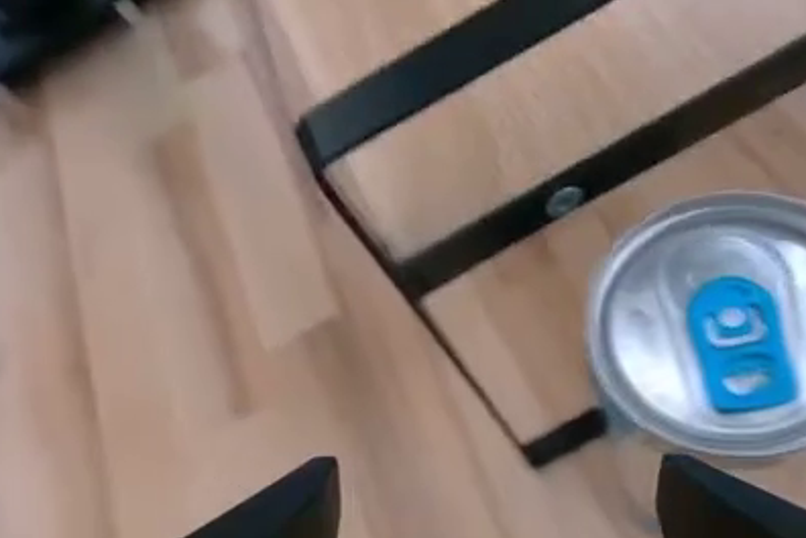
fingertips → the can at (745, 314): 5.2 cm
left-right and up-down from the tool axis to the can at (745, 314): right by 4.4 cm, up by 2.3 cm
